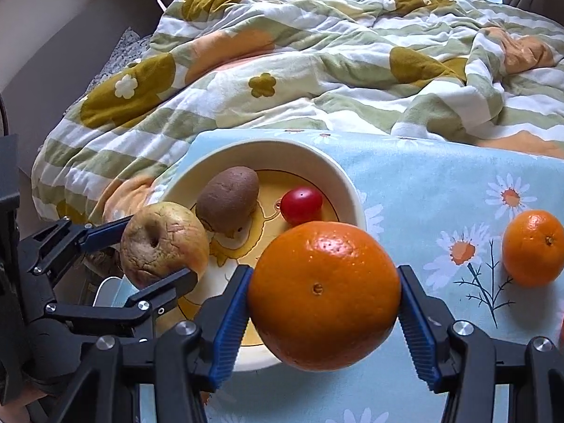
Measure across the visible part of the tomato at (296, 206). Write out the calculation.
Actual span ≈ 3.5 cm
Endpoints: (280, 210), (323, 200)
Span in the image = √((323 − 280)² + (210 − 200)²) = 44 px
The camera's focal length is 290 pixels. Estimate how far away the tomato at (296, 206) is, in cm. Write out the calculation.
Depth = focal length × actual span / span in the image = 290 × 3.5 / 44 = 23.1 cm
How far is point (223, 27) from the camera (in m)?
0.695
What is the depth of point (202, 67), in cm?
68.6
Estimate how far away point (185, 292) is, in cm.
17.0
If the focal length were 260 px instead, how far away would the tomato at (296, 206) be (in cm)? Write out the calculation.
Depth = focal length × actual span / span in the image = 260 × 3.5 / 44 = 20.7 cm
